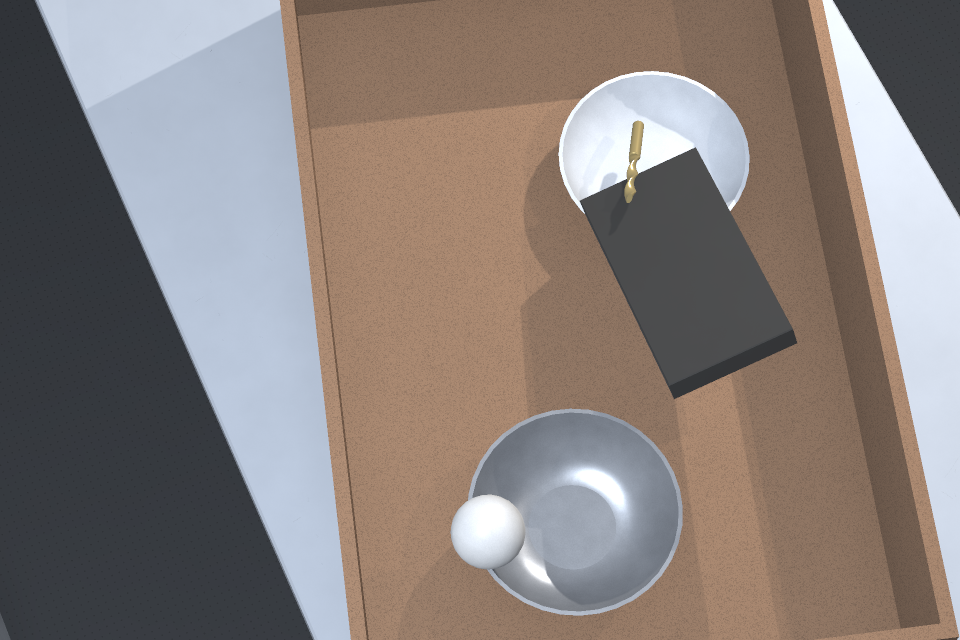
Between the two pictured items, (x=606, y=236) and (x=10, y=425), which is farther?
(x=10, y=425)

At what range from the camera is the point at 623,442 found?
161.6 centimetres

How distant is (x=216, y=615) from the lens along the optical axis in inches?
96.34

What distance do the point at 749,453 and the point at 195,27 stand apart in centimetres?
55.7

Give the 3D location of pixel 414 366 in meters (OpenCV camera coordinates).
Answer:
(-0.049, 0.035, 1.670)

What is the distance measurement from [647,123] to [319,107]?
0.258 meters

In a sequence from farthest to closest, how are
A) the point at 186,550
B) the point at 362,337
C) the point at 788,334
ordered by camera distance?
the point at 186,550, the point at 362,337, the point at 788,334

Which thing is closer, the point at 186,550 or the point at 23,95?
the point at 186,550

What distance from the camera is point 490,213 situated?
171.7 cm

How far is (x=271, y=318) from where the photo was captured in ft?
5.534

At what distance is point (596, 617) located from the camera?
159.9 cm

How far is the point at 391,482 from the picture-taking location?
1636mm

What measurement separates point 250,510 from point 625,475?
94.6 centimetres

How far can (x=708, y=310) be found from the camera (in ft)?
5.204

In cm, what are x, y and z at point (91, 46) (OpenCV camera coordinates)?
(-30.9, -21.8, 177.3)

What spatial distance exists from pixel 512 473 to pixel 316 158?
30.3 cm

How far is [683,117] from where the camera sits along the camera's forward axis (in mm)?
1740
